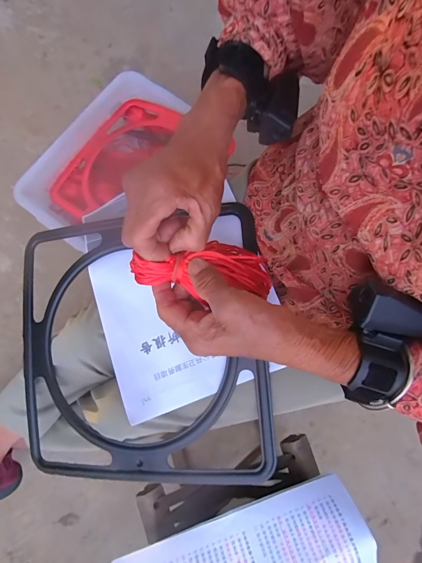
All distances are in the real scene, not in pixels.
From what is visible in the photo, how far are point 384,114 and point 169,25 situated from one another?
960mm

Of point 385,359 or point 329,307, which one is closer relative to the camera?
point 385,359

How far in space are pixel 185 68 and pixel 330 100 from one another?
2.575 feet

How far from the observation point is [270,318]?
0.236 metres

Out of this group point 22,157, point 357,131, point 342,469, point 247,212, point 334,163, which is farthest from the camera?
point 22,157

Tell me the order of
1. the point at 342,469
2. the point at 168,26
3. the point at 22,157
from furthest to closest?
the point at 168,26, the point at 22,157, the point at 342,469

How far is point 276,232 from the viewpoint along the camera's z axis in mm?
366

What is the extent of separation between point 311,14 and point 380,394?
323 mm

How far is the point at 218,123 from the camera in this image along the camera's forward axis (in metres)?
0.264

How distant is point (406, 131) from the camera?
8.05 inches

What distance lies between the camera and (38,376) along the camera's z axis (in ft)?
1.356

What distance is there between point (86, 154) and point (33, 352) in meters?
0.519

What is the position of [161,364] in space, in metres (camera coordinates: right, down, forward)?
(-0.060, 0.100, 0.367)

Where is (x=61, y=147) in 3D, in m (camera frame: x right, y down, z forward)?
(-0.352, -0.315, 0.726)

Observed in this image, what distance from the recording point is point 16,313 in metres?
0.730

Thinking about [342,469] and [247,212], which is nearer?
[247,212]

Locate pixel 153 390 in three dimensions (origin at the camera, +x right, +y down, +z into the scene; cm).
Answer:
(-6.7, 12.7, 35.7)

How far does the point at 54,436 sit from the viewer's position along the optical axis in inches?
17.71

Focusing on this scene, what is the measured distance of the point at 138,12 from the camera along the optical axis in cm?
90.4

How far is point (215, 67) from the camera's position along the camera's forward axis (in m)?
0.281

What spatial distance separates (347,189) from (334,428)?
2.013ft

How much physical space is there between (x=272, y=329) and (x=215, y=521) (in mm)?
279
